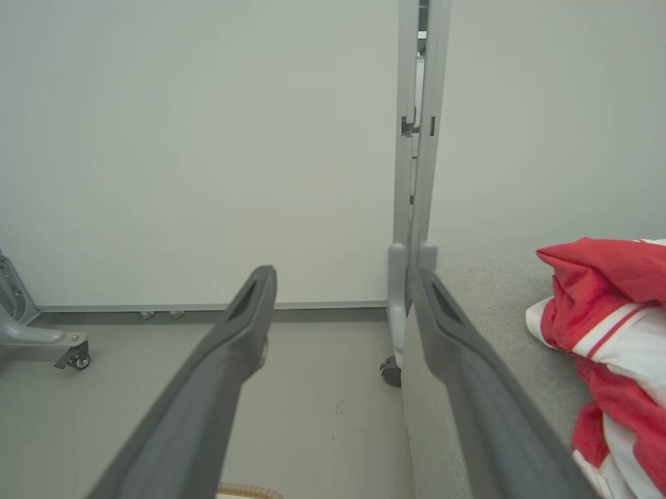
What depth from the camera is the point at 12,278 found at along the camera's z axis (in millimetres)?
823

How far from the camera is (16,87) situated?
625 mm

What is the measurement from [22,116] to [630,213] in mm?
1270

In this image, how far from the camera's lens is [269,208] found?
732 millimetres

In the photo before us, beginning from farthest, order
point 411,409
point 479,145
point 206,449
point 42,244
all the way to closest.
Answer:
point 42,244
point 479,145
point 411,409
point 206,449

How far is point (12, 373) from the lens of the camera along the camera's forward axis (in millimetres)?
777

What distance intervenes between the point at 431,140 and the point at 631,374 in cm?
53.3

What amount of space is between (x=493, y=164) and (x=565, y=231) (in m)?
0.233

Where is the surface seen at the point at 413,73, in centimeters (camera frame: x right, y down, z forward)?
(14.5, -31.7, 60.7)

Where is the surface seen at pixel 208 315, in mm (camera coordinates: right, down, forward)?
(-346, 184, 941)

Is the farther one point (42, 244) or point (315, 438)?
point (42, 244)

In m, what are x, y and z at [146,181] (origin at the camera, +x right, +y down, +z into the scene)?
(-0.397, -0.143, 0.712)

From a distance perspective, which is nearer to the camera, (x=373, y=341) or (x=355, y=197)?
(x=355, y=197)

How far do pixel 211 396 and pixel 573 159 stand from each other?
800mm

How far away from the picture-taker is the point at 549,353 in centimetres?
30.6

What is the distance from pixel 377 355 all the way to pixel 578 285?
0.556m

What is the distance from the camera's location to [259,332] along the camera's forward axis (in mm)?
91

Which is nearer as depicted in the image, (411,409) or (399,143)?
(411,409)

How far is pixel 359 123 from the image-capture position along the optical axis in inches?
25.49

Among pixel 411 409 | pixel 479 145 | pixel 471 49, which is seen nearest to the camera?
pixel 411 409

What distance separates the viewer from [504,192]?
69.8 centimetres

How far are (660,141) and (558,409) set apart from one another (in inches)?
26.79

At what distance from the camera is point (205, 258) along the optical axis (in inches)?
31.29
